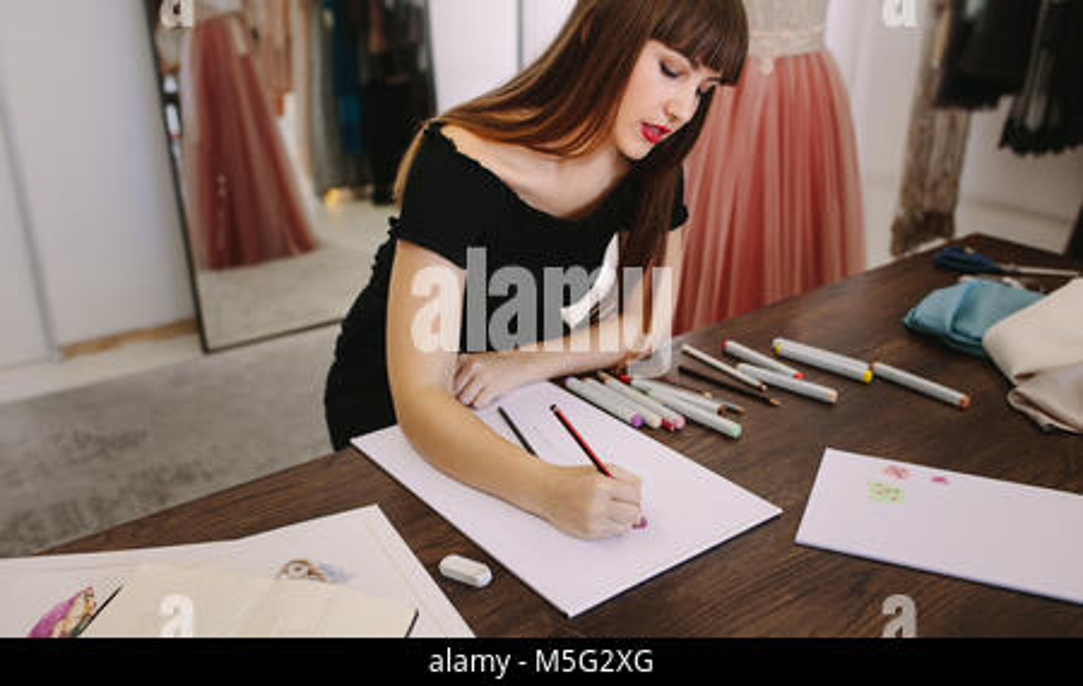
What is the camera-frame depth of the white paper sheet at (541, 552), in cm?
77.2
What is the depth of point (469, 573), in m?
0.679
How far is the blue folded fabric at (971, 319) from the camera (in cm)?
114.6
